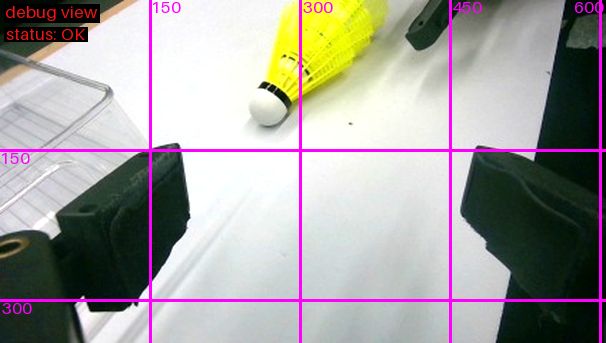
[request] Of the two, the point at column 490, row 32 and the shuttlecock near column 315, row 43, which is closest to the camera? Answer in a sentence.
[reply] That's the shuttlecock near column 315, row 43.
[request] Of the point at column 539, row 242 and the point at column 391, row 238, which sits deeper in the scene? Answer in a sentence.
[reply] The point at column 391, row 238 is further away.
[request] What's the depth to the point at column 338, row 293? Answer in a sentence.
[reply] It's roughly 14.5 cm from the lens.
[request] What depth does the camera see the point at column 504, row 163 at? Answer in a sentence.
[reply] I'd estimate 7.6 cm.
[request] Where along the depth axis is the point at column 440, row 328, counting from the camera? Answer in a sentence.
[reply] I'd estimate 12.9 cm.
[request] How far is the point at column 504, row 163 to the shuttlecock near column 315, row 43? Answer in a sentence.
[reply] It's about 17.2 cm.
